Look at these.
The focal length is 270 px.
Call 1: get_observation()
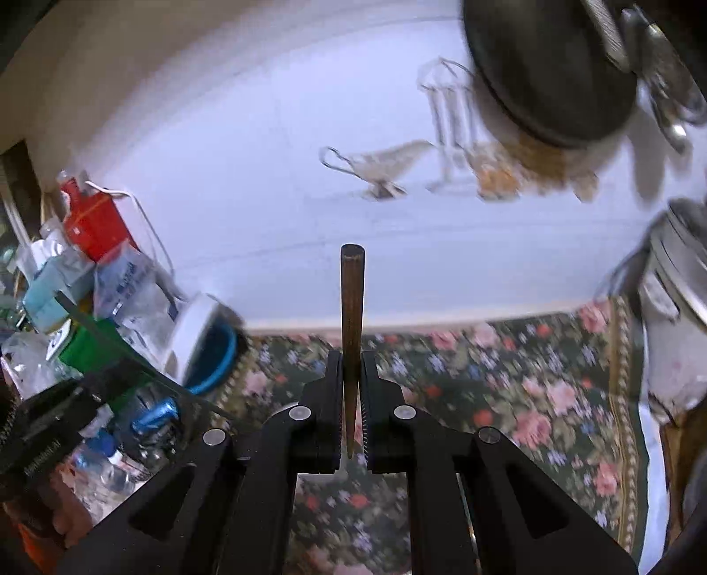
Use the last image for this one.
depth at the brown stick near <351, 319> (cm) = 9
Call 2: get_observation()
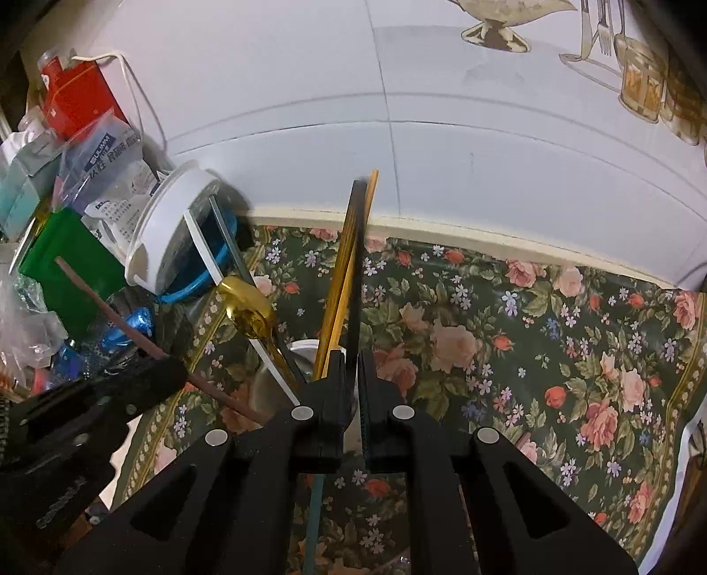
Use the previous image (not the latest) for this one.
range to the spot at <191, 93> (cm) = 25
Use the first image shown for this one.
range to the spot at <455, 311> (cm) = 42
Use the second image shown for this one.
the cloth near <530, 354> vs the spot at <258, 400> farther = cloth near <530, 354>
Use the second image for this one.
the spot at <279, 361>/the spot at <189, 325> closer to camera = spot at <279, 361>
